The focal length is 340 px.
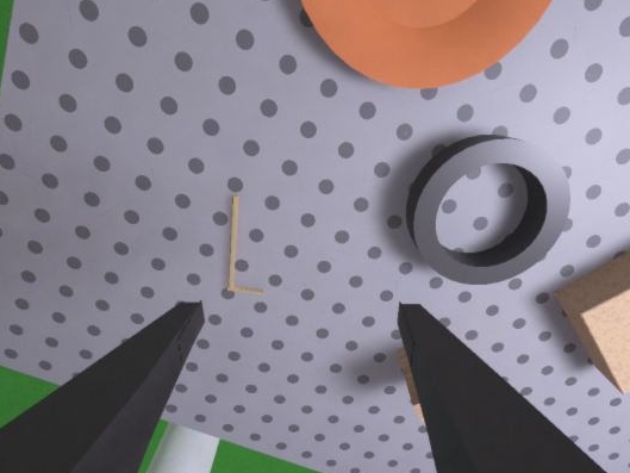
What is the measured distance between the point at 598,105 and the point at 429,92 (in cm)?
11.6

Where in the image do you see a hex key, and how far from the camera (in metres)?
[234,251], 0.267 metres

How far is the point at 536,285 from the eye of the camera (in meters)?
0.278

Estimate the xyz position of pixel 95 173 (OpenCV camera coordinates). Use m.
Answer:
(-0.156, -0.045, 0.248)

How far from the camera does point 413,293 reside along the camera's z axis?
0.283 m

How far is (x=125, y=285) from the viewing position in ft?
0.934

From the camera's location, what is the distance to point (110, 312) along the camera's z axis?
0.296 meters

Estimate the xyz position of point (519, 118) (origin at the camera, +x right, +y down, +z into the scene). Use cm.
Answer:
(14.0, -8.1, 22.7)

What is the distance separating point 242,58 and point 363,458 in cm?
39.2

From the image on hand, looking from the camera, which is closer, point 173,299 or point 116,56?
point 116,56

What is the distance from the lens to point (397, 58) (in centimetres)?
20.4

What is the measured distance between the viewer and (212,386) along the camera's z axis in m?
0.327

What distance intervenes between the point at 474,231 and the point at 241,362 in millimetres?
232

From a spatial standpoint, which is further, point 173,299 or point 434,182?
point 173,299

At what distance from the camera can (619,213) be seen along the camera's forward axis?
25.2 cm

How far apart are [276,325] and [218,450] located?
4.730 feet

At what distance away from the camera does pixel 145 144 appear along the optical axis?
0.240 metres
